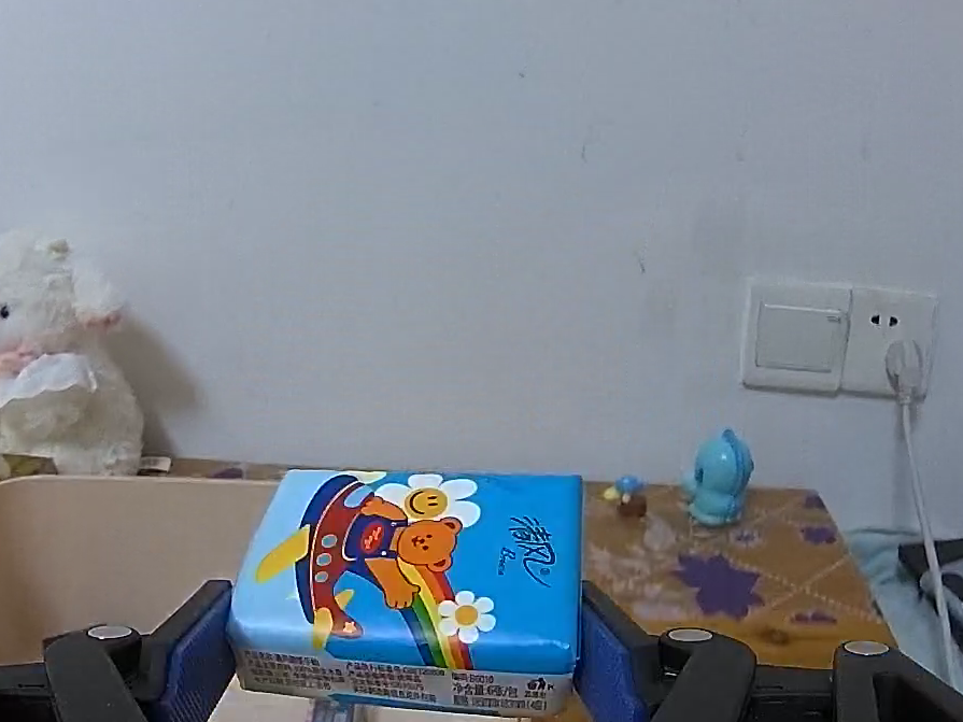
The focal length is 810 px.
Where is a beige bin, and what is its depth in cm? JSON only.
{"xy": [45, 558], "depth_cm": 42.4}
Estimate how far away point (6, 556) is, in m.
0.41
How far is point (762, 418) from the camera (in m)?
0.63
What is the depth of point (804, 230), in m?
0.57
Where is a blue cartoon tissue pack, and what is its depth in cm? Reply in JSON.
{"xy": [410, 588], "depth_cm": 12.8}
